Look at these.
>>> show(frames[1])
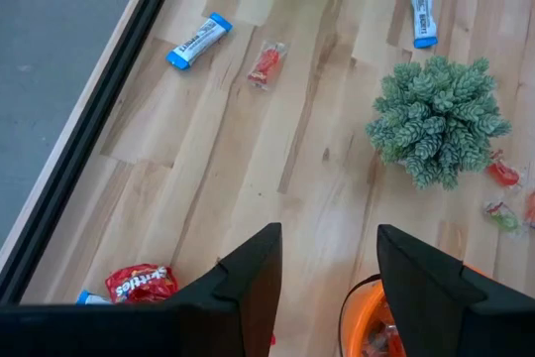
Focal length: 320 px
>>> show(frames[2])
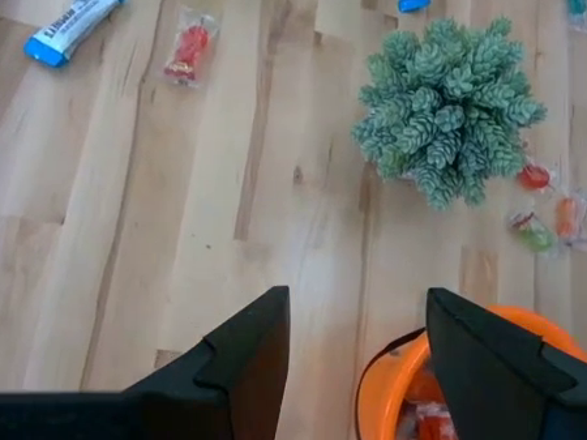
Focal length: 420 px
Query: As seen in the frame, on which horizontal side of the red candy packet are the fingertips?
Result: Right.
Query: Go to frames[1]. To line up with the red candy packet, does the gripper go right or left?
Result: Left.
